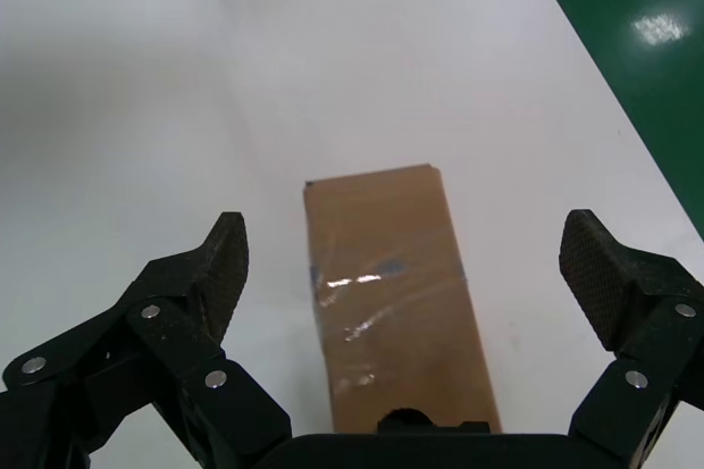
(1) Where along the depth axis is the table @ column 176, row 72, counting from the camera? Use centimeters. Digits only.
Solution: 50
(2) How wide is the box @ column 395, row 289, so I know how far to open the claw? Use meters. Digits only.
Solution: 0.05
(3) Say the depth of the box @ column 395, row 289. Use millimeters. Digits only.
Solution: 166
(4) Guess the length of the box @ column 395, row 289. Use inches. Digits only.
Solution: 3
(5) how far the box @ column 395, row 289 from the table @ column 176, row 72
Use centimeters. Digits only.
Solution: 43
